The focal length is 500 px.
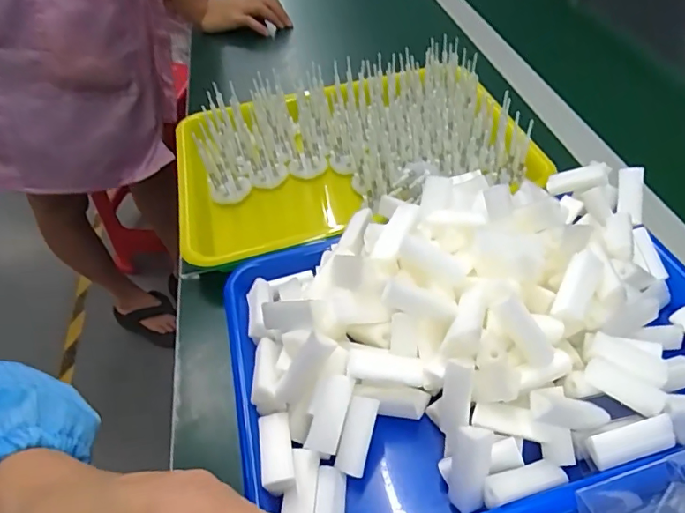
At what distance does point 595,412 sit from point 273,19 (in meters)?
0.723

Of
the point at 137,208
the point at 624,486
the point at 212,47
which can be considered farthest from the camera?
the point at 137,208

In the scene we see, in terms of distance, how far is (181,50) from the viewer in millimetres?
1643

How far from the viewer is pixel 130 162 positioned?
90.3 centimetres

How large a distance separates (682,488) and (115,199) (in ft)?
4.508

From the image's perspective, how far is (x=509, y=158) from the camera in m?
0.459

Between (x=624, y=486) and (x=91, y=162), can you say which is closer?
(x=624, y=486)

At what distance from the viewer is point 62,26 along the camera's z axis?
784mm

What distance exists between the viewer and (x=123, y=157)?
0.889m

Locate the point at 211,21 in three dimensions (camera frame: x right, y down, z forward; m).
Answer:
(-0.194, -0.354, 0.821)

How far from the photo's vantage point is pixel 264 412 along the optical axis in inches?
12.13

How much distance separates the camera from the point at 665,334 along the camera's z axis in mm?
325

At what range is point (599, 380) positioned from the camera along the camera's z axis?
11.28 inches

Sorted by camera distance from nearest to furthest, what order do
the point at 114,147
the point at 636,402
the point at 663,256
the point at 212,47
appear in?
1. the point at 636,402
2. the point at 663,256
3. the point at 212,47
4. the point at 114,147

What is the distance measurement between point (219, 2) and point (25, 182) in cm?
42.0

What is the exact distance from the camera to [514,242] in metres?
0.325

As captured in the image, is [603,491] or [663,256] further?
[663,256]

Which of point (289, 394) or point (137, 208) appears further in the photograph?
point (137, 208)

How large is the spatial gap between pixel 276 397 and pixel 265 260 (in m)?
0.132

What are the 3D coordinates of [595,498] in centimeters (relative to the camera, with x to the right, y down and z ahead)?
(13.3, 12.8, 24.4)

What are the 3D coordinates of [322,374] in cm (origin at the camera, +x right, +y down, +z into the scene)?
(-1.1, 7.1, 29.6)

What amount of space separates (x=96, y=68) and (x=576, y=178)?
29.14 inches
